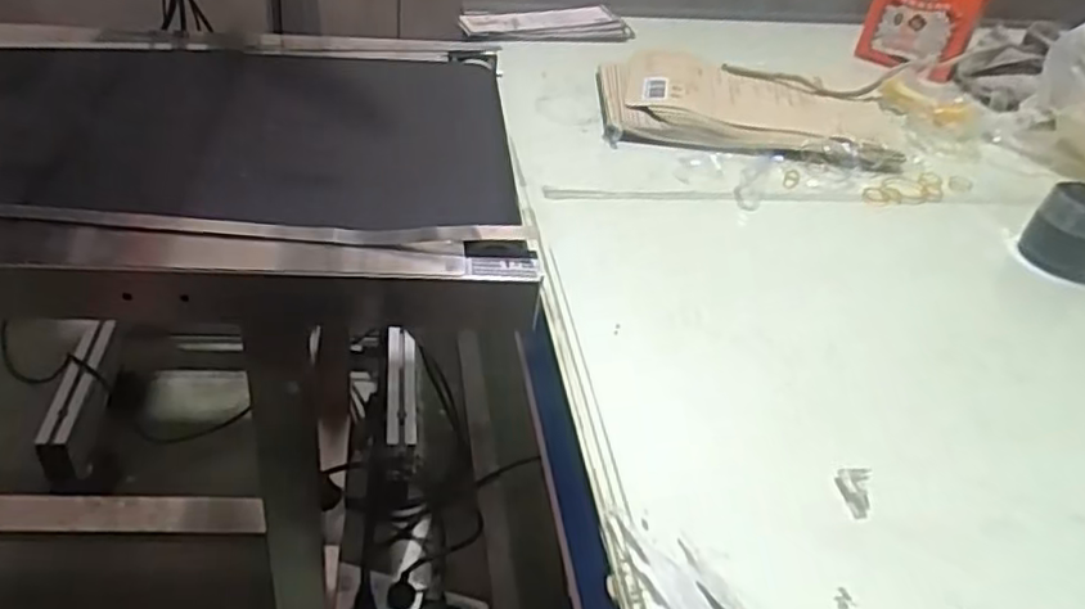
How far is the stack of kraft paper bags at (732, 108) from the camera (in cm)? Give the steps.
Opposite edges: (597, 92), (901, 126)
True size ~ 37.1 cm
Size in the image = sqrt((901 - 597)**2 + (126 - 92)**2) = 306 px
Focal length ~ 790 px
Depth = focal length * true size / size in the image = 790 * 37.1 / 306 = 95.8 cm
